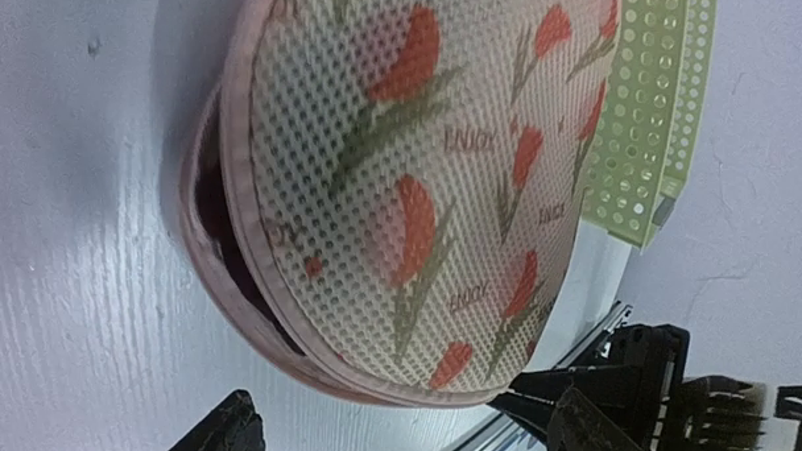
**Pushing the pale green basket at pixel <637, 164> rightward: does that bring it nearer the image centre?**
no

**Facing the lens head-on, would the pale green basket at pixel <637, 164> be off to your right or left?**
left

